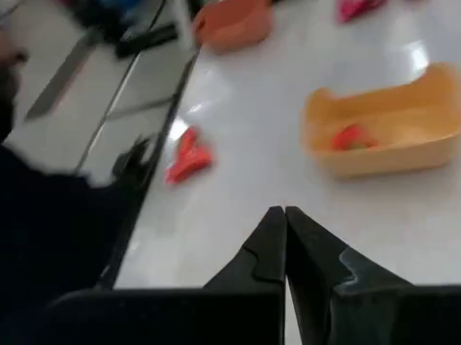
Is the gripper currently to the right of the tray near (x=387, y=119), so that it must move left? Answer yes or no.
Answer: no
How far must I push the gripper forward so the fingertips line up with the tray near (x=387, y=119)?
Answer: The axial distance from the jaws to the tray near (x=387, y=119) is 27.2 centimeters.
